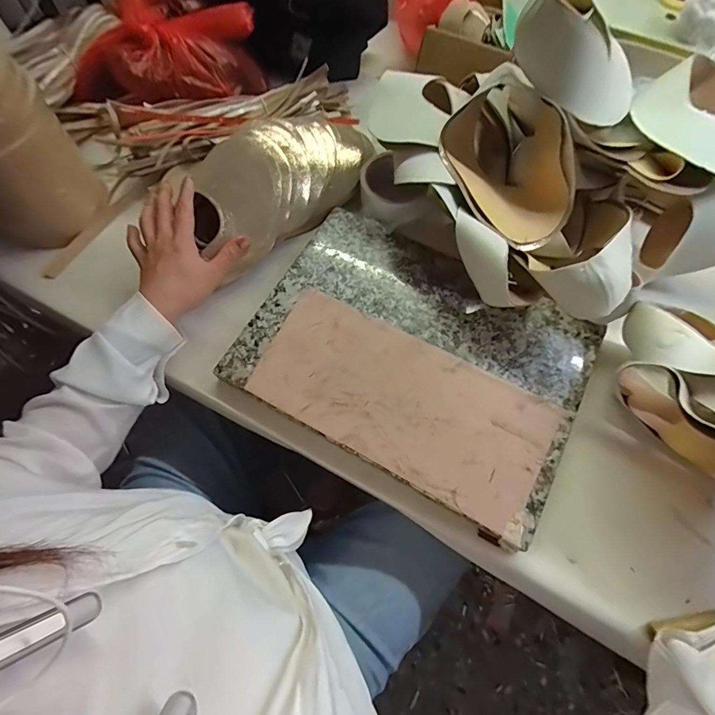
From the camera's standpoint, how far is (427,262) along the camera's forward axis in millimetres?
497

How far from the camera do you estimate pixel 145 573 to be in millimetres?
234

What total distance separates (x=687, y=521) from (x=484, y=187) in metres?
0.41

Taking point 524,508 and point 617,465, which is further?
point 617,465

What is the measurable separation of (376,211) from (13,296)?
21.13 inches

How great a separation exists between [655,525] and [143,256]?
0.65 metres

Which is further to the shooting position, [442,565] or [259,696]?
[442,565]

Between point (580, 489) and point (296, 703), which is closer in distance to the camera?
point (296, 703)

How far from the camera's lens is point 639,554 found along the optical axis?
40.4cm

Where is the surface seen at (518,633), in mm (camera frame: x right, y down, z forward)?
(390, 668, 941)

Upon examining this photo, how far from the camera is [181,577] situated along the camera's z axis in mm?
245

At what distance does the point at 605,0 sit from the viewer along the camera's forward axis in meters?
0.57

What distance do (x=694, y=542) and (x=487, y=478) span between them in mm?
221

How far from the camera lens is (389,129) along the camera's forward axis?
0.47 metres

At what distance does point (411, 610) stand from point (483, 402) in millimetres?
253

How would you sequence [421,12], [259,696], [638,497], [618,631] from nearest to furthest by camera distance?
[259,696], [618,631], [638,497], [421,12]

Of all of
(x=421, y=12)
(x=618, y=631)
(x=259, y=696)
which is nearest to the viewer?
(x=259, y=696)

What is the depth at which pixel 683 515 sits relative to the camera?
409 millimetres

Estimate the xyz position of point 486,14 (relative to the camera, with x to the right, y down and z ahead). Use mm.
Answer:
(184, -489, 555)

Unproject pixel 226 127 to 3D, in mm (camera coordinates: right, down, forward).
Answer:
(-189, -332, 561)

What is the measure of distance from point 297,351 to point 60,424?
246mm

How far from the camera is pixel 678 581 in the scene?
386 mm

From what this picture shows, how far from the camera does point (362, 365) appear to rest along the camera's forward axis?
445mm
